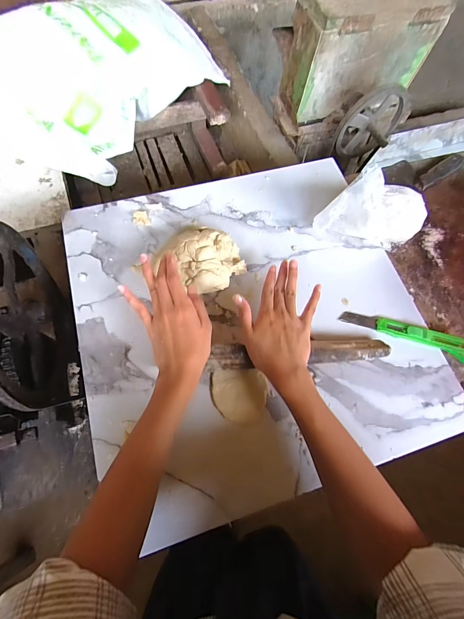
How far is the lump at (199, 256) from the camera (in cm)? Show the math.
Edges: (152, 263), (245, 263)
Physical size: about 13.7 cm
Size in the image = 245 - 152 = 93 px
Focal length: about 300 px
Distance = focal length * physical size / size in the image = 300 * 13.7 / 93 = 44.2 cm
